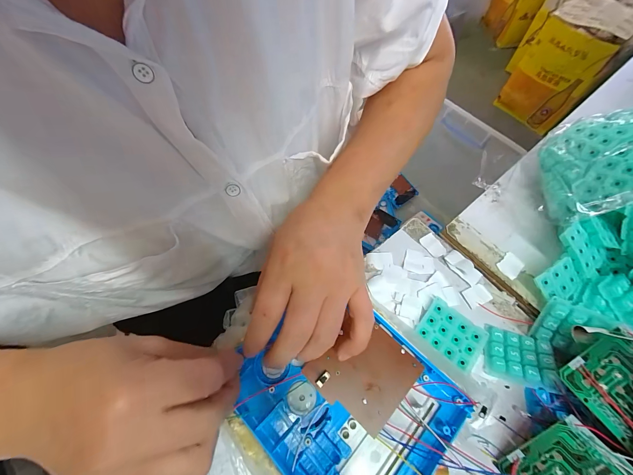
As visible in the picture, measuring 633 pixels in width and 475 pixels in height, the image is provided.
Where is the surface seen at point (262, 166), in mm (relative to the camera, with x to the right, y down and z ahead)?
(-45, -60, 228)

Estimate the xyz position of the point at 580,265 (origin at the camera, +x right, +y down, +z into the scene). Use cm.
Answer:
(26.1, 2.7, 26.7)

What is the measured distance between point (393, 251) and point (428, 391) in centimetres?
14.3

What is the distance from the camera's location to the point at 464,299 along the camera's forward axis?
29.0 cm

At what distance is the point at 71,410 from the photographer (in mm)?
135

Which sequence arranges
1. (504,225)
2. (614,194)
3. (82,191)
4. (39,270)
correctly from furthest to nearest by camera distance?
(504,225)
(614,194)
(39,270)
(82,191)

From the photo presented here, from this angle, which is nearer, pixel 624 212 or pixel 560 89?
pixel 624 212

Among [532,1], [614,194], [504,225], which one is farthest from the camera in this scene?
[532,1]

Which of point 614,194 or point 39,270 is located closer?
point 39,270

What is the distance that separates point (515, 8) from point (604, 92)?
1.57 metres

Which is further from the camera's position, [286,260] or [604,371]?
[604,371]

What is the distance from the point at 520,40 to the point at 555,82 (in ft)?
1.86

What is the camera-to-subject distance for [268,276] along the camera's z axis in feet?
0.62

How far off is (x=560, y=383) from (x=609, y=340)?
0.05 metres

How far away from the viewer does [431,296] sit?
28.7cm

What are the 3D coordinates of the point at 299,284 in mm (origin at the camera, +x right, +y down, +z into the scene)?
(-12, 32, 185)

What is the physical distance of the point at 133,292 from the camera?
0.823 ft

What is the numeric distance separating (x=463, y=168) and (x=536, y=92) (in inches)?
29.32

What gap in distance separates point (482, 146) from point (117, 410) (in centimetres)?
106.4

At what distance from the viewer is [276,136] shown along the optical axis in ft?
0.71

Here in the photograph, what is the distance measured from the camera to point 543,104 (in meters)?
1.27

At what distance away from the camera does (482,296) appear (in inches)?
11.48

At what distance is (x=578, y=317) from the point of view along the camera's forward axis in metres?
0.25
